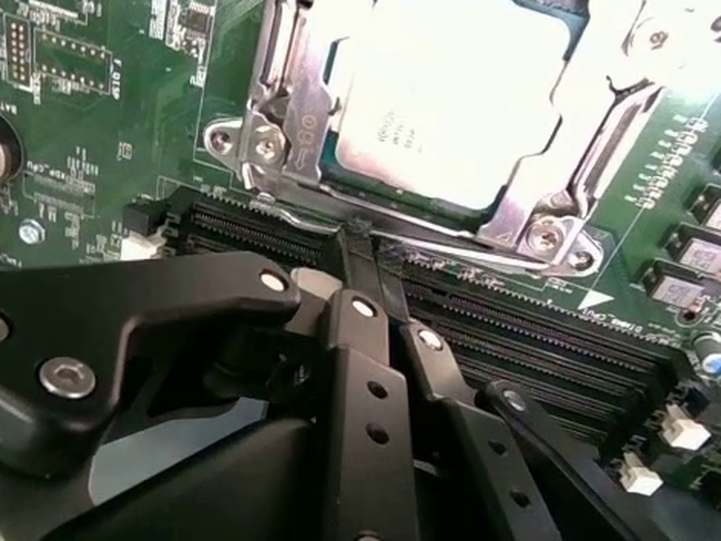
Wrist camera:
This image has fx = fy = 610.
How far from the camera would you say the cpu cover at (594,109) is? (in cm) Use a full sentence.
The z-distance from the camera to the cpu cover at (594,109) is 13.2 centimeters.
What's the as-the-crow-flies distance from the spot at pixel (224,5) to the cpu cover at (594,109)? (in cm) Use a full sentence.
The straight-line distance between the spot at pixel (224,5) and the cpu cover at (594,109) is 8.2 centimeters.
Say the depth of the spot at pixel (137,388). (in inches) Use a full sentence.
The spot at pixel (137,388) lies at roughly 3.6 inches from the camera.
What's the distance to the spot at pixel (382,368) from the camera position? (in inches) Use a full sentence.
The distance between the lens and the spot at pixel (382,368) is 3.9 inches.
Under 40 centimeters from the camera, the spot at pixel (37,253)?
Yes
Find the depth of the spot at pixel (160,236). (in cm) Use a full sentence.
The spot at pixel (160,236) lies at roughly 15.5 centimeters from the camera.
